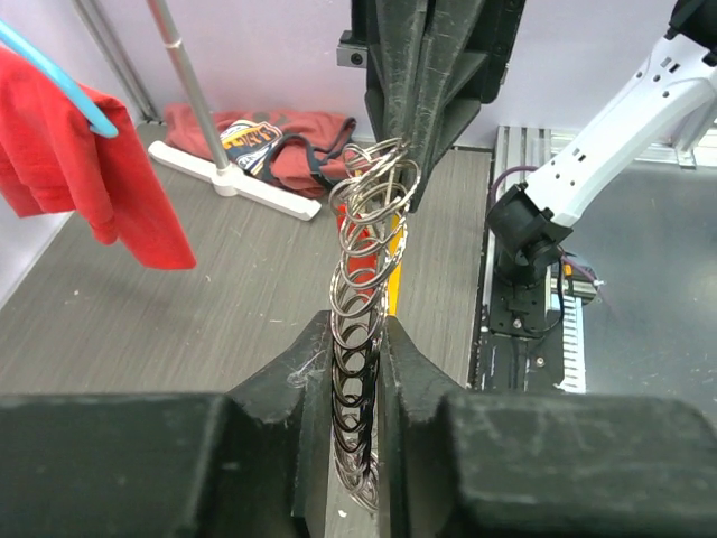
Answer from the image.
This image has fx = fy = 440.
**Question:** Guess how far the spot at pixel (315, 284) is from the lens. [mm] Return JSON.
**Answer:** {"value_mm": 640}

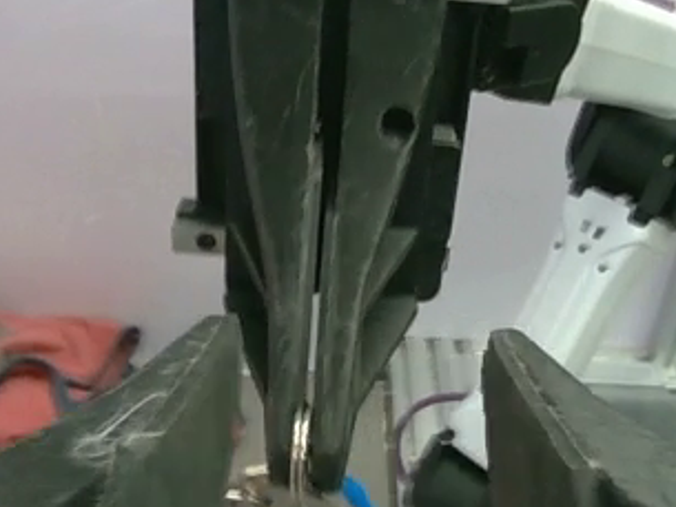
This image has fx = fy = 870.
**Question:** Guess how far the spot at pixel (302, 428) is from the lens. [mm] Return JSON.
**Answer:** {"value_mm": 177}

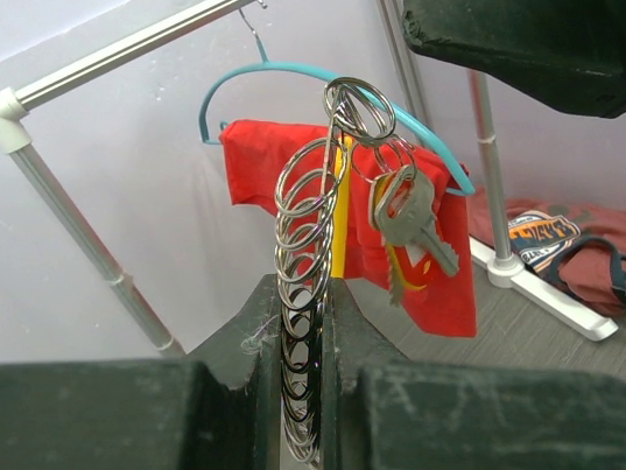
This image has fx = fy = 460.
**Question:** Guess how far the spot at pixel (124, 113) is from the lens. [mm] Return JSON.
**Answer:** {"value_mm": 612}

